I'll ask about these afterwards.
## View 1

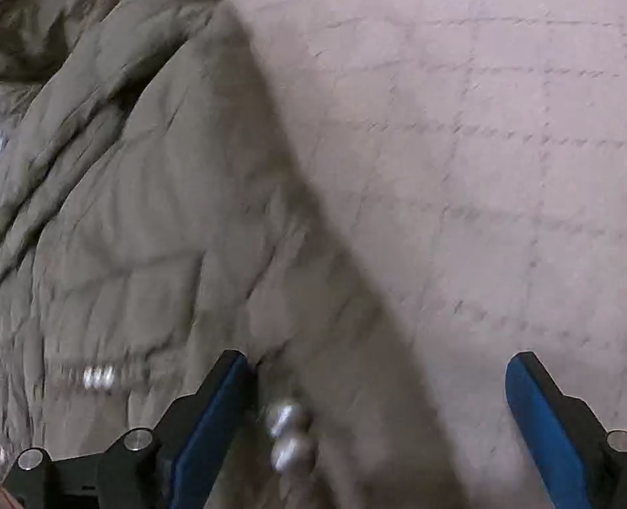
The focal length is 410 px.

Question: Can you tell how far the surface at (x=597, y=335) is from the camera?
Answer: Approx. 4.0 inches

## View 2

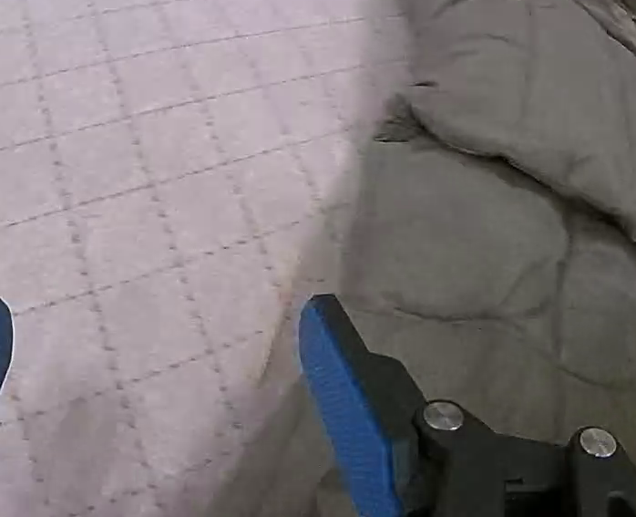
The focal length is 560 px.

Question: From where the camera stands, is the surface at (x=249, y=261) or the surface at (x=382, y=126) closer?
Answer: The surface at (x=249, y=261)

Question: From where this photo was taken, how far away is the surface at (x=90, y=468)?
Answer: Approx. 6.4 inches

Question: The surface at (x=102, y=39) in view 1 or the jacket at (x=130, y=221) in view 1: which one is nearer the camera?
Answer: The jacket at (x=130, y=221) in view 1

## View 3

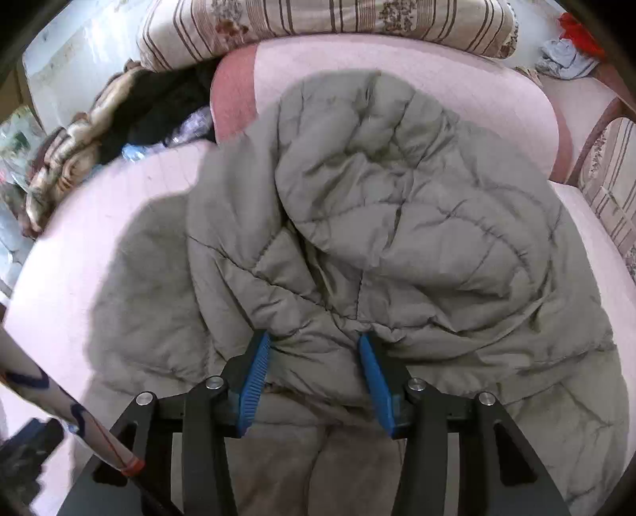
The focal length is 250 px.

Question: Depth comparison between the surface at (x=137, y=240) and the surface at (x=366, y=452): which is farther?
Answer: The surface at (x=137, y=240)

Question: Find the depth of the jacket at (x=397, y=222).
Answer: Approx. 5.1 inches

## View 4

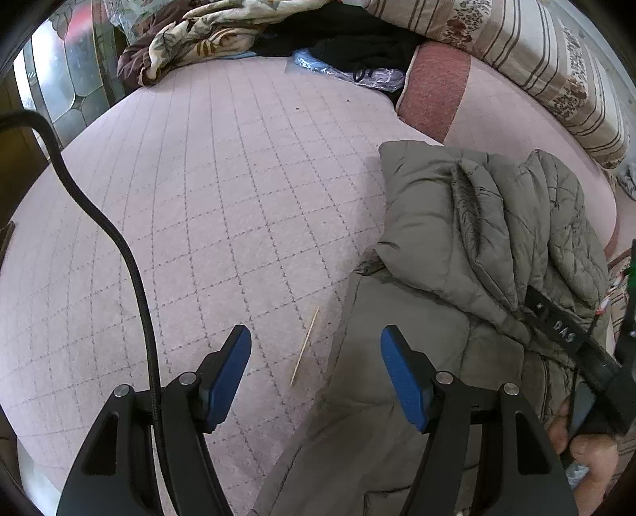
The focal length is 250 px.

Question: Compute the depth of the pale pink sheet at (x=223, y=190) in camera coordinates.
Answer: Approx. 8.6 inches

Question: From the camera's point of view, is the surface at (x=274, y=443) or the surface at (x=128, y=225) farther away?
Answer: The surface at (x=128, y=225)

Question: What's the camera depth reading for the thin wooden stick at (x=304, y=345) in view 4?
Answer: Approx. 6.6 inches

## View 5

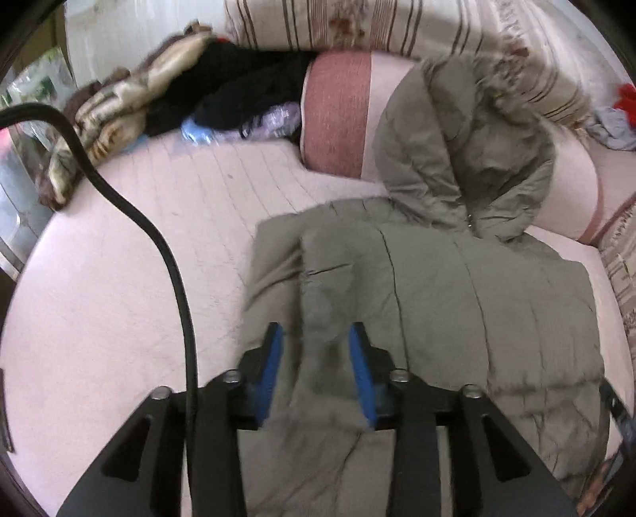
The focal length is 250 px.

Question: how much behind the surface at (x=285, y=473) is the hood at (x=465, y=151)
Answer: Approx. 5.0 inches

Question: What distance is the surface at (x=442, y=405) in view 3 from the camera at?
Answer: Approx. 2.4 inches

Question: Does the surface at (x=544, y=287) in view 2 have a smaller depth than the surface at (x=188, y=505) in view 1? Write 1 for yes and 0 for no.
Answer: 0

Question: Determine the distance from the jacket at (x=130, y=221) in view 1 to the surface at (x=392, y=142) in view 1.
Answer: Approx. 5.1 inches

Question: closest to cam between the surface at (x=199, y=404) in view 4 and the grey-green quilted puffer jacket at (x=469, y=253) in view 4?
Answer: The surface at (x=199, y=404) in view 4

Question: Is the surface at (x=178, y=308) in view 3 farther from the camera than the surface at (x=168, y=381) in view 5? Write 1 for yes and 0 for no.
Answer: 0

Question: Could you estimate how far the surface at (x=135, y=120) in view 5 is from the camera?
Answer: Approx. 13.2 inches

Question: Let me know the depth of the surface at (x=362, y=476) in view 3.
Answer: Approx. 3.9 inches

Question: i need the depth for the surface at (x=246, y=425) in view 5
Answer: Approx. 2.5 inches

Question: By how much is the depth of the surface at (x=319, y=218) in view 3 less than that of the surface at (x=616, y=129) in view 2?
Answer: 5.2 inches

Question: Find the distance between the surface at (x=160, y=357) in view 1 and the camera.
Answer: Approx. 6.1 inches

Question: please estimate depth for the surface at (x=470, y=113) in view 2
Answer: Approx. 9.4 inches

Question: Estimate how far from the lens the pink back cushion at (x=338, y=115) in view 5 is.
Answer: Approx. 12.8 inches

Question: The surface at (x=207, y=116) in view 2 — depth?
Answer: Approx. 9.6 inches

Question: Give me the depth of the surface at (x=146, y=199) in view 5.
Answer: Approx. 11.7 inches

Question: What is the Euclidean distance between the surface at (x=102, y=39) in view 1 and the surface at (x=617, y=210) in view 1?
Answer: Approx. 13.2 inches

